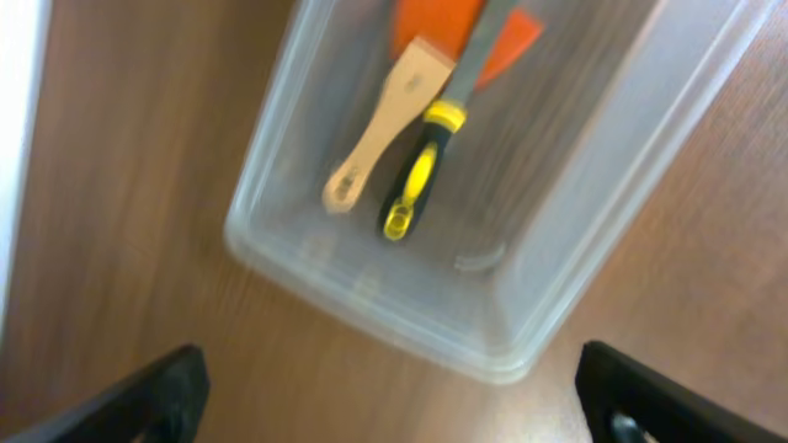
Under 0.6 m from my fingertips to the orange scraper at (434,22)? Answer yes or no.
yes
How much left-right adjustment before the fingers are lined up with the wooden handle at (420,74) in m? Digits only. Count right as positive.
0.017
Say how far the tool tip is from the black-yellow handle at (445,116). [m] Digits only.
0.205
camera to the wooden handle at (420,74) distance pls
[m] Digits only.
0.266
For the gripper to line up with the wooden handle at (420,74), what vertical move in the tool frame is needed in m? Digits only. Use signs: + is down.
-0.044
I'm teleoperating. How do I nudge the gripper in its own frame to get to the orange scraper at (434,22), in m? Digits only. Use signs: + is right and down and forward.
[0.026, -0.075, 0.226]
